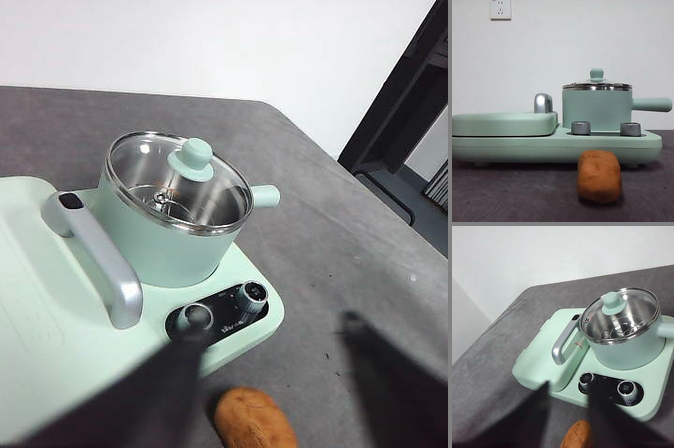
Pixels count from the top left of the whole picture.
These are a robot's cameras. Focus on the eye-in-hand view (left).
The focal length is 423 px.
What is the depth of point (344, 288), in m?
0.695
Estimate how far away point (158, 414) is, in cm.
8.3
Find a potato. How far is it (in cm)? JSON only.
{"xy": [254, 420], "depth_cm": 39.4}
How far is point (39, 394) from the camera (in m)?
0.288
